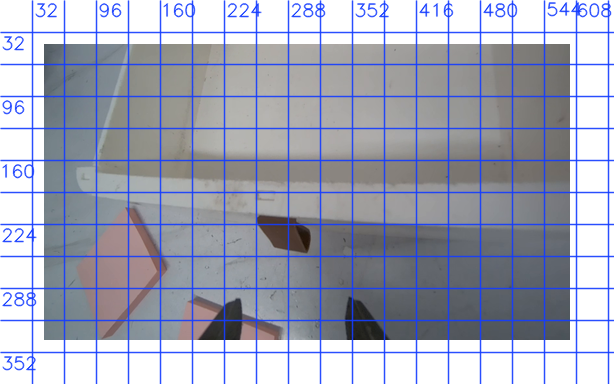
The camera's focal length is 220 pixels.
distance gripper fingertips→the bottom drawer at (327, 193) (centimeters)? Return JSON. {"answer_cm": 5.1}
